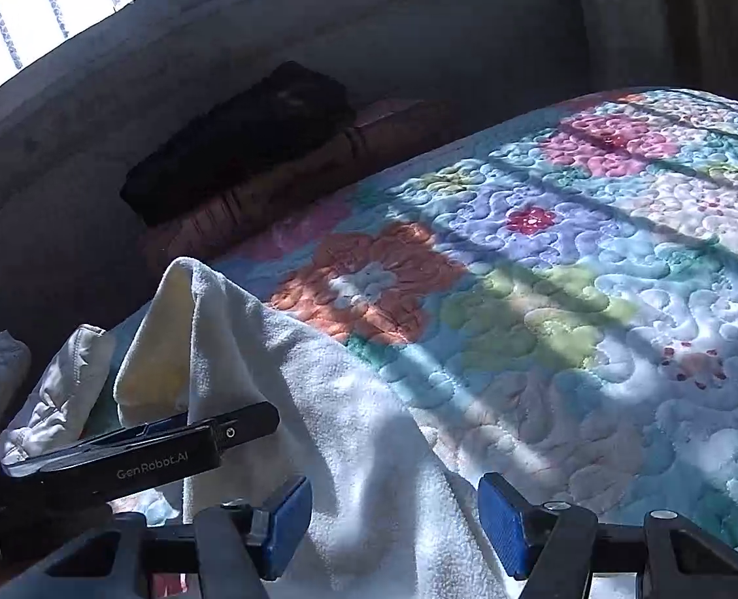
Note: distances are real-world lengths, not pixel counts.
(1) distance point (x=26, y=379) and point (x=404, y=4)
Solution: Around 860 mm.
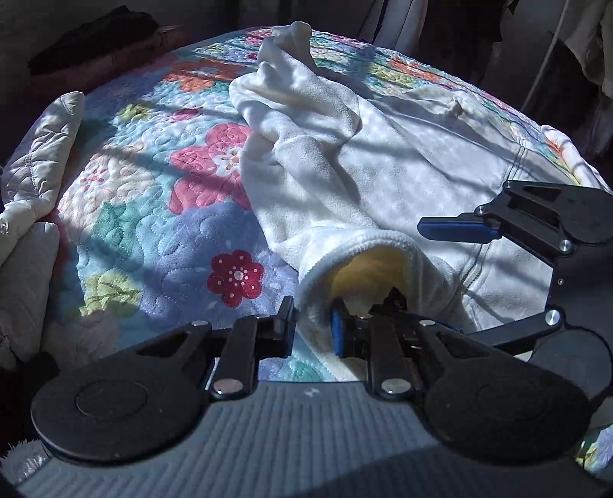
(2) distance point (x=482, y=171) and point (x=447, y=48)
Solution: Around 974 mm.
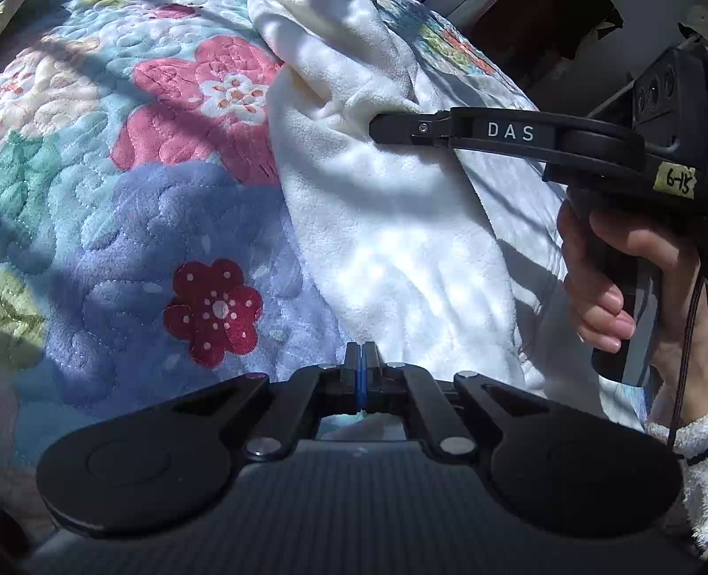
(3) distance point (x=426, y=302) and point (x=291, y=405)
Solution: Around 113 mm.
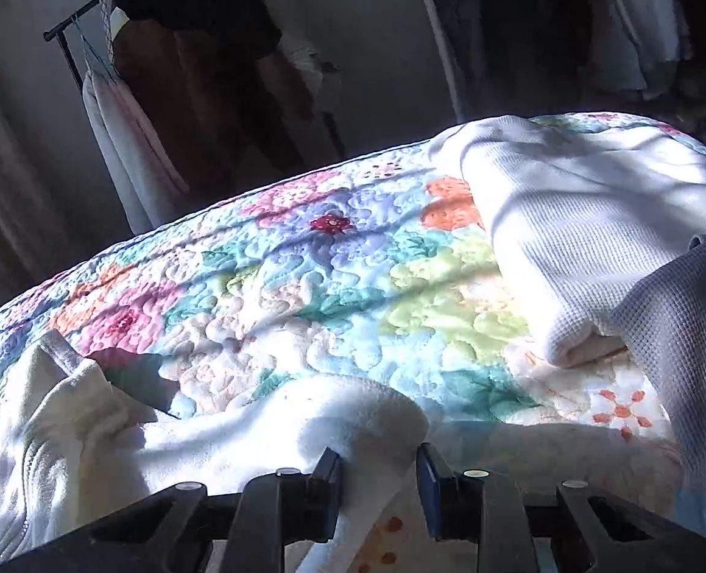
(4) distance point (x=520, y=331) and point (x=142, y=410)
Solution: Around 273 mm.
